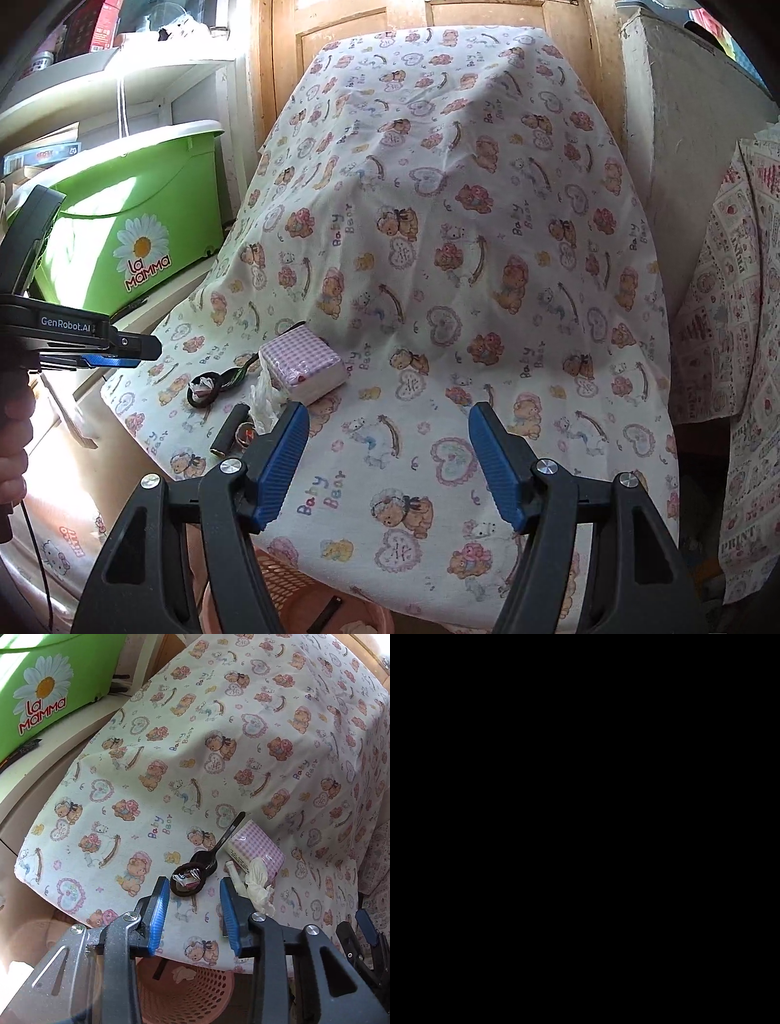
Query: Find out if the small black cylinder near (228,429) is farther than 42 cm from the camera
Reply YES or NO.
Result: NO
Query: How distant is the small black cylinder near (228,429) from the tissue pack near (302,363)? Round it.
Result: Around 8 cm, point to point.
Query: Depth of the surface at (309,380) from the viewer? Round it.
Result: The camera is 23 cm from the surface at (309,380).
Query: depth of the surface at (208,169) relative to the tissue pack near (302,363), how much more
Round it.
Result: About 20 cm.
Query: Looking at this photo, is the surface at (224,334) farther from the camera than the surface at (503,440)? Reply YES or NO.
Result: YES
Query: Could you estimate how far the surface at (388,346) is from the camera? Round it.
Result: The depth is 27 cm.
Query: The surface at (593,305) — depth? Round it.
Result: That's 25 cm.
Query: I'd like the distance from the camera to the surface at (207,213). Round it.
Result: The camera is 48 cm from the surface at (207,213).
